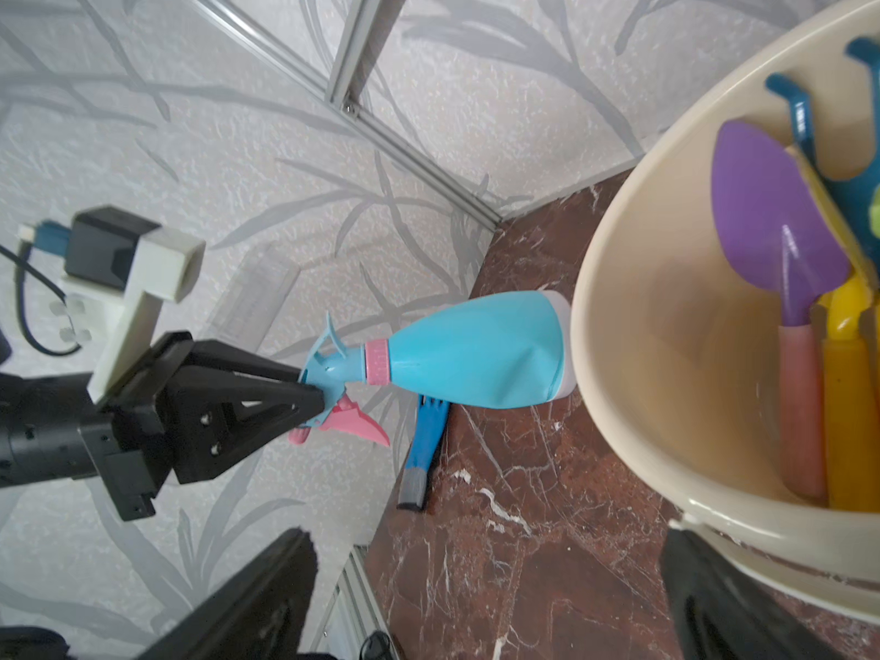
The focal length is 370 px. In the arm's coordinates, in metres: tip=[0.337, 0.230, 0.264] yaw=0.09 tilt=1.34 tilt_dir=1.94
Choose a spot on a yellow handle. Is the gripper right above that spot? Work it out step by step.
Yellow handle: at (859, 489)
Spot straight below the gripper: (832, 634)
Gap right in the picture ≈ 0.053 m
Gap up in the picture ≈ 0.051 m
Picture right, in the arm's axes = (cos(yaw), sin(yaw)) = (cos(0.09), sin(0.09)) = (0.996, 0.090)
Picture up, in the arm's axes = (-sin(yaw), cos(yaw)) = (-0.090, 0.996)
Move = gap right × picture right + gap up × picture up = 0.053 × (0.996, 0.090) + 0.051 × (-0.090, 0.996) = (0.048, 0.056) m
New position = tip + move = (0.337, 0.230) + (0.048, 0.056) = (0.385, 0.286) m
Length of the move = √(0.048² + 0.056²) = 0.074 m
Lined up (within 0.02 m)? 0.074 ≥ 0.02, so no
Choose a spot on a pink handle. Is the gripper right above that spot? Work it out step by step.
Pink handle: at (801, 367)
Spot straight below the gripper: (832, 634)
Gap right in the picture ≈ 0.064 m (measured parallel to the ground, though from here the point appears left of the landing spot)
Gap up in the picture ≈ 0.106 m
Picture right, in the arm's axes = (cos(yaw), sin(yaw)) = (cos(0.09), sin(0.09)) = (0.996, 0.090)
Picture up, in the arm's axes = (-sin(yaw), cos(yaw)) = (-0.090, 0.996)
Move = gap right × picture right + gap up × picture up = 0.064 × (0.996, 0.090) + 0.106 × (-0.090, 0.996) = (0.054, 0.111) m
New position = tip + move = (0.337, 0.230) + (0.054, 0.111) = (0.391, 0.341) m
Length of the move = √(0.054² + 0.111²) = 0.123 m
Lined up (within 0.02 m)? 0.123 ≥ 0.02, so no
